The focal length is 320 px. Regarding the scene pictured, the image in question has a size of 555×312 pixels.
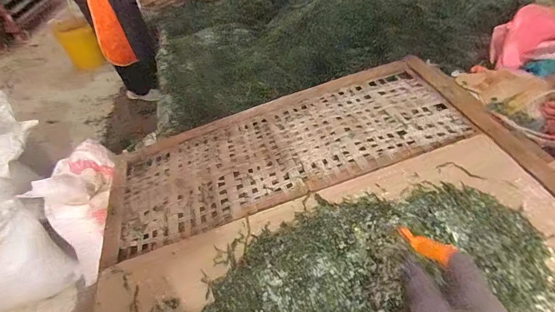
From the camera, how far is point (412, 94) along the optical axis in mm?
728

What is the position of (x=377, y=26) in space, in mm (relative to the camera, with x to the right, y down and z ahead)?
(259, -334, 832)

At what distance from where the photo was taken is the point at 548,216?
1.446ft

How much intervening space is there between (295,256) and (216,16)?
1541 millimetres

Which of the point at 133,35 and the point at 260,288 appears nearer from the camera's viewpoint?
the point at 260,288

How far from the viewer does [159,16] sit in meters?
1.639

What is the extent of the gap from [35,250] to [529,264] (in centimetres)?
152.5

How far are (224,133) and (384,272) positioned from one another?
0.489 metres

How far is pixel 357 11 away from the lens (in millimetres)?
866

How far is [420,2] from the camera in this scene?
0.849m

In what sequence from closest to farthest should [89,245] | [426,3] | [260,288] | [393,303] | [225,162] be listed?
[393,303]
[260,288]
[225,162]
[426,3]
[89,245]

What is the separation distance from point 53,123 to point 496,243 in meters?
2.602

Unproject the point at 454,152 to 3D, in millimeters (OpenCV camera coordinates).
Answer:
(295, -5, 538)

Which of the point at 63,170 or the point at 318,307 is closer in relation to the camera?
the point at 318,307

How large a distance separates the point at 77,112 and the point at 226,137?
6.947ft

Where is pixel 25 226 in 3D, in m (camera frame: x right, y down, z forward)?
(-0.945, 0.265, 1.211)

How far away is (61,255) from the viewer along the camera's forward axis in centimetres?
143.9

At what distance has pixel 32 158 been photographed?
2.028m

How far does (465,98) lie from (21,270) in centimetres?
157.3

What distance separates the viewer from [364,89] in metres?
0.774

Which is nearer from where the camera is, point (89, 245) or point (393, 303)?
point (393, 303)

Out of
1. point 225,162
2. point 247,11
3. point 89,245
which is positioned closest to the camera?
point 225,162

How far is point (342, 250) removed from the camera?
41.7cm
